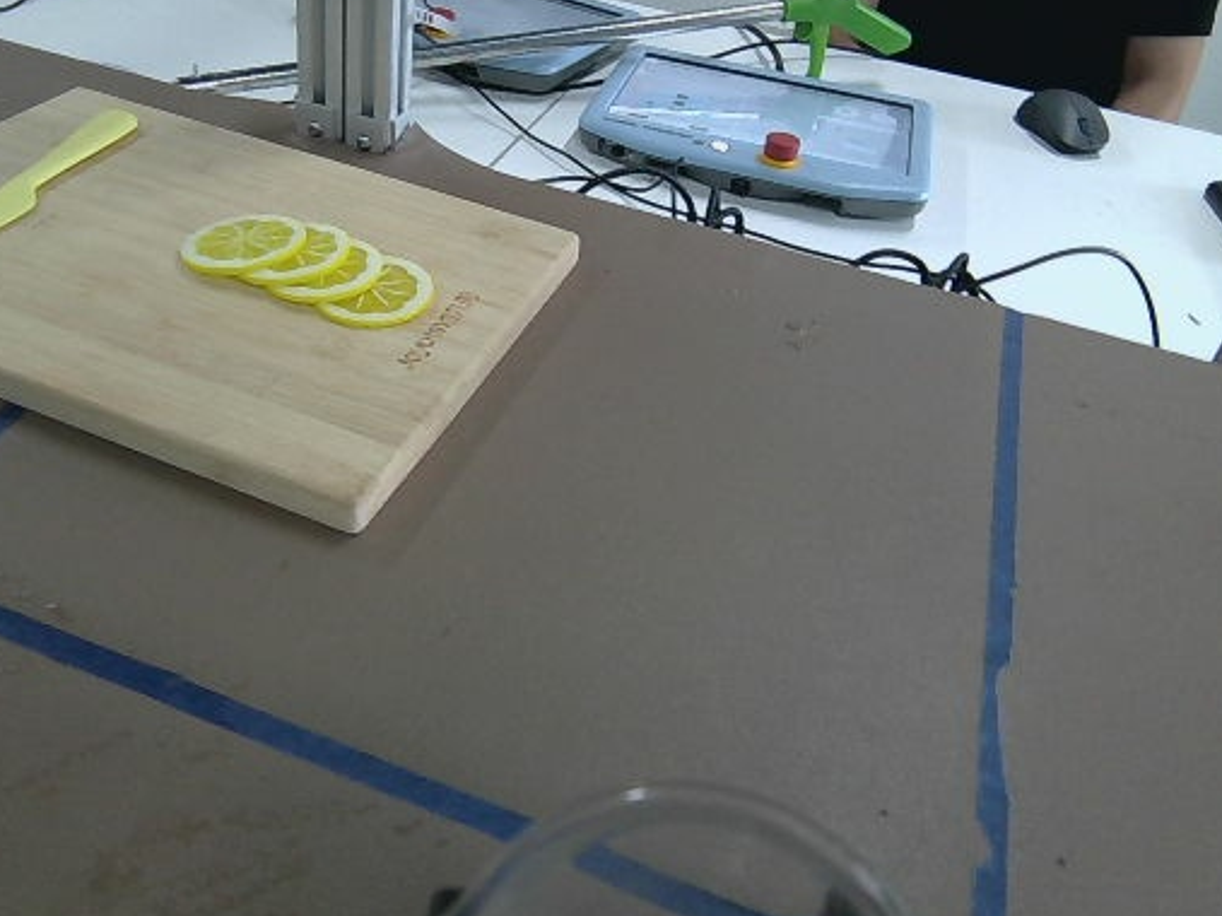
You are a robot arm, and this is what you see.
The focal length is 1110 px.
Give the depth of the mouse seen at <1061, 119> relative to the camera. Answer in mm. 1094 millimeters
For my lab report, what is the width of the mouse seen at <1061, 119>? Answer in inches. 3.6 inches
